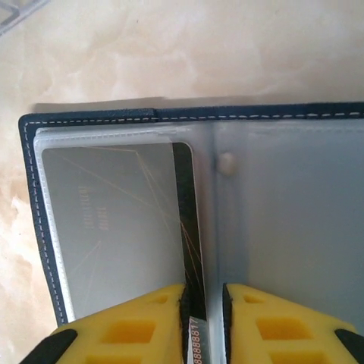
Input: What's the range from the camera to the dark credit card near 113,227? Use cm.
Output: 10.3 centimeters.
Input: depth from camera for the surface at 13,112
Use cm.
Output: 12.3 centimeters.
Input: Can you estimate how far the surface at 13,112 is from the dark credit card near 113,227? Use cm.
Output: 6.4 centimeters.
